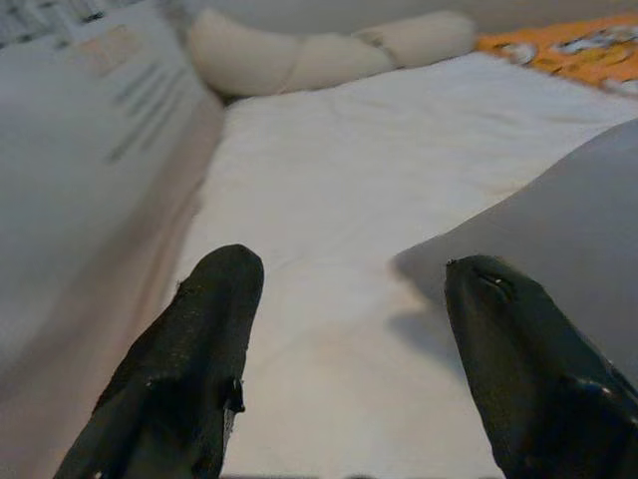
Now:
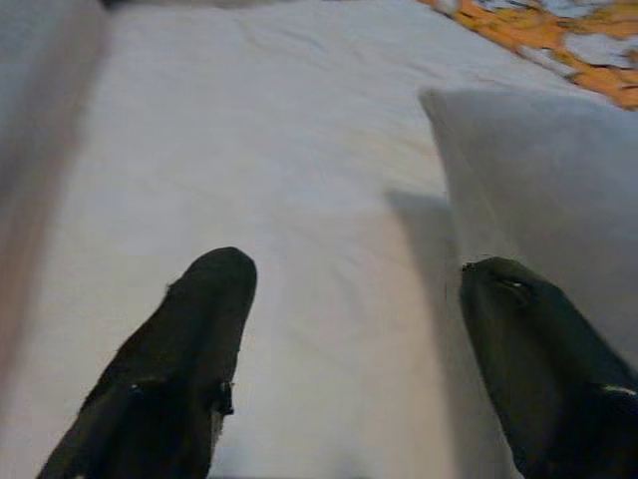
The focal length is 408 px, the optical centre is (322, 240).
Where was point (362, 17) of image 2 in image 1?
[438, 79]
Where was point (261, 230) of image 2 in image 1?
[335, 267]
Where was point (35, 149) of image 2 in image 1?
[166, 213]
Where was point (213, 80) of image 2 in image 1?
[303, 149]
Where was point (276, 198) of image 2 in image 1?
[350, 240]
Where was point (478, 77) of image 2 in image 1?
[556, 117]
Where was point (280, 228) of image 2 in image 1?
[352, 265]
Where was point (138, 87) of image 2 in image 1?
[243, 161]
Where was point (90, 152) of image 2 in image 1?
[204, 213]
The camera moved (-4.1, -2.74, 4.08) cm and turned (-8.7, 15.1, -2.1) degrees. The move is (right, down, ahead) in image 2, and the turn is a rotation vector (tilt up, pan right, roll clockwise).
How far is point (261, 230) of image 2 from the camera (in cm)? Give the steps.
Same point in image 1: (335, 267)
Lens distortion: small
With the camera's turn undone = (335, 267) rotated by (8.7, -15.1, 2.1) degrees = (226, 203)
Disparity in x = 226 − 261 = -35 px
Pixels from centre = 226 − 322 = -96 px
Depth = (focal length × move right − pixels from centre × move ahead) / disparity = (408 × (-4.1) − (-96) × 4.08) / (-35) = (-1672.8 − (-391.68)) / (-35) = -1281.12 / (-35) = 36.6 cm
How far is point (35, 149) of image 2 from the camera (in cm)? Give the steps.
Same point in image 1: (166, 213)
Lens distortion: small
With the camera's turn undone = (166, 213) rotated by (8.7, -15.1, 2.1) degrees = (21, 131)
Disparity in y = 131 − 149 = -18 px
Pixels from centre = 131 − 240 = -109 px
Depth = (focal length × move down − pixels from centre × move ahead) / disparity = (408 × (-2.74) − (-109) × 4.08) / (-18) = (-1117.92 − (-444.72)) / (-18) = -673.2 / (-18) = 37.4 cm
